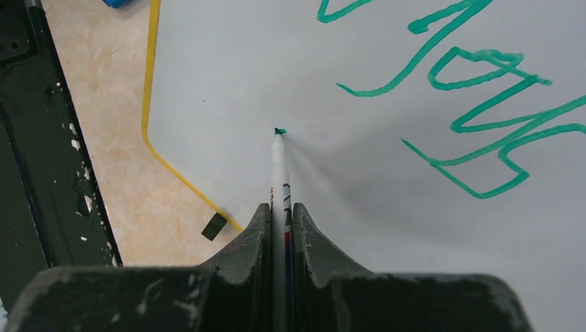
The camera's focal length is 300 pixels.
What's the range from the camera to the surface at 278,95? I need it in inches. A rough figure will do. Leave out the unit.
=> 7
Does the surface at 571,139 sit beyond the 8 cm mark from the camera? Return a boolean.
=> True
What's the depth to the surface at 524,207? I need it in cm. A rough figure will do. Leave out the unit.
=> 13
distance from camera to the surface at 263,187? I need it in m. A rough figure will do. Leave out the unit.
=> 0.22
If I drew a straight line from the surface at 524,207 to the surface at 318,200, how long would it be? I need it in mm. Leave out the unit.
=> 110
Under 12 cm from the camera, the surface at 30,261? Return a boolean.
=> False
